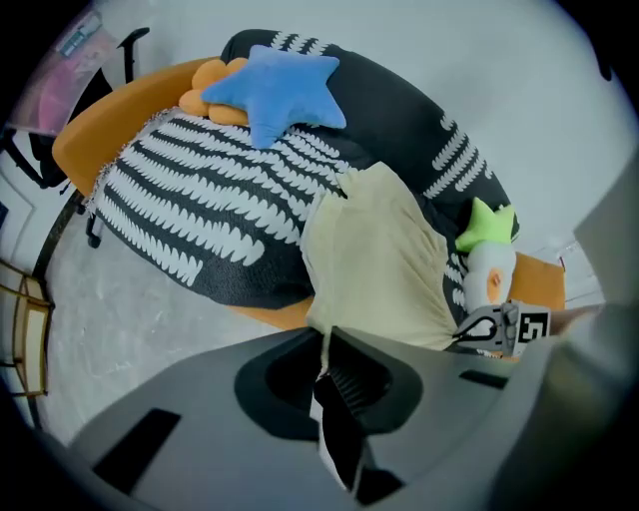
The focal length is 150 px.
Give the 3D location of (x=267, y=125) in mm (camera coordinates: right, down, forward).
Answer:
(-122, -288, 263)

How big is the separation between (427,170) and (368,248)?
1.419 feet

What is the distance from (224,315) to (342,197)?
1.806 feet

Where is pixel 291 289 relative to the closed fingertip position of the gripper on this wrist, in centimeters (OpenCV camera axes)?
(-4.9, -0.7, 8.4)

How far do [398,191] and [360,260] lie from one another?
0.785 ft

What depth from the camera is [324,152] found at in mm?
379

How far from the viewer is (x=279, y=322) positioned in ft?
0.767

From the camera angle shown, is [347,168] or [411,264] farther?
[347,168]

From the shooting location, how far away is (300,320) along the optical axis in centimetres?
23.3

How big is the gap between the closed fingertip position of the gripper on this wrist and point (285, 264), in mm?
108

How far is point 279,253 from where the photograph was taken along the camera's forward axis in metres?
0.198

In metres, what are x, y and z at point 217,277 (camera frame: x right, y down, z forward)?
(-0.138, 0.031, 0.174)

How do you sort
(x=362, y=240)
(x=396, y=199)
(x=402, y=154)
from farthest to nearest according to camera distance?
(x=402, y=154)
(x=396, y=199)
(x=362, y=240)

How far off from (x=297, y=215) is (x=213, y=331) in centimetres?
52.1

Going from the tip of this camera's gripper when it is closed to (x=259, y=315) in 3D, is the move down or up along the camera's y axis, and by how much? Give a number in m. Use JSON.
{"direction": "down", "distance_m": 0.049}

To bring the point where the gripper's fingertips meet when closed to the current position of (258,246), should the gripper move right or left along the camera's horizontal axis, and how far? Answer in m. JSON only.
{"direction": "left", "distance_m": 0.092}

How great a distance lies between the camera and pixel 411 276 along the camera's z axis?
0.284 metres

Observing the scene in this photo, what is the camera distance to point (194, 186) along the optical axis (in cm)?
20.2

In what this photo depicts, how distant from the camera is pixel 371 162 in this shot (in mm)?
434

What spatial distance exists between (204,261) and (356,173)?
0.368m

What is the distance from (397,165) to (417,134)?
0.124 m

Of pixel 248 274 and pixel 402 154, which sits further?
pixel 402 154

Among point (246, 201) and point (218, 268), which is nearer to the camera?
point (218, 268)

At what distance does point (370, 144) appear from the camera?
418 millimetres

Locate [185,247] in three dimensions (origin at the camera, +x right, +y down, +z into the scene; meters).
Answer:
(-0.210, -0.012, 0.185)

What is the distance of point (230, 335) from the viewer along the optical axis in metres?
0.453

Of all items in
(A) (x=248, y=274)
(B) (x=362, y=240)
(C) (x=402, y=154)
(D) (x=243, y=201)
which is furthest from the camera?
(C) (x=402, y=154)
